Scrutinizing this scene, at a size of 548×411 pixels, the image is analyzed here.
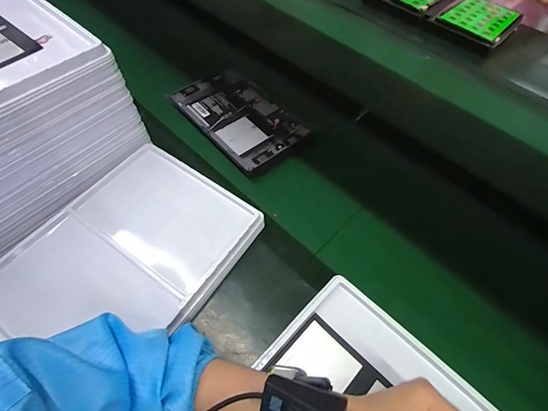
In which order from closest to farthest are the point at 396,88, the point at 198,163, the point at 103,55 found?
the point at 103,55 < the point at 198,163 < the point at 396,88

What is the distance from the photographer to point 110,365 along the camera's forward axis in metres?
0.293

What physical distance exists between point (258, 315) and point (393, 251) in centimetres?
25.7

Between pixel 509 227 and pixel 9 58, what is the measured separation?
2.681 ft

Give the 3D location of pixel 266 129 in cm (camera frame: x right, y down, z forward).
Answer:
(-1.4, -14.1, 60.5)

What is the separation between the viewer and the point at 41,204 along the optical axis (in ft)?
1.544

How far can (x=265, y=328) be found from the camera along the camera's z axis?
0.434 metres

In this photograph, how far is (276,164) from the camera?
585 millimetres

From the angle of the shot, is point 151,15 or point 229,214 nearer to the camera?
point 229,214

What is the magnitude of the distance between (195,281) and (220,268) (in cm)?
3.6

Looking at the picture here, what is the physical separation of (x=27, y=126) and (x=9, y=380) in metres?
0.292

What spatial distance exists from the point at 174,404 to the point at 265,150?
40.1cm

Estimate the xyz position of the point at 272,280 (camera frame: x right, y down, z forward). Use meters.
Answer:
(-0.001, 0.107, 0.463)

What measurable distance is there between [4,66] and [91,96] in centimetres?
9.2

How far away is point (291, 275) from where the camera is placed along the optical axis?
0.468 m

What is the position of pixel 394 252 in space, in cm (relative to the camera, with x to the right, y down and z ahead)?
(20.7, 8.1, 54.4)

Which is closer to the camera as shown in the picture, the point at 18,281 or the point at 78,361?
the point at 78,361

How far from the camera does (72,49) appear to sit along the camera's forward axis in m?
0.404

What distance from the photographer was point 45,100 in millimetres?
398

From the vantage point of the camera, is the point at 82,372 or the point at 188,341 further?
the point at 188,341

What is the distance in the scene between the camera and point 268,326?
43.6cm

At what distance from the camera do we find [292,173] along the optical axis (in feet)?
1.900

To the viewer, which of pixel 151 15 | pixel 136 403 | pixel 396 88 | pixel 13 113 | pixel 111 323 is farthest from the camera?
pixel 396 88
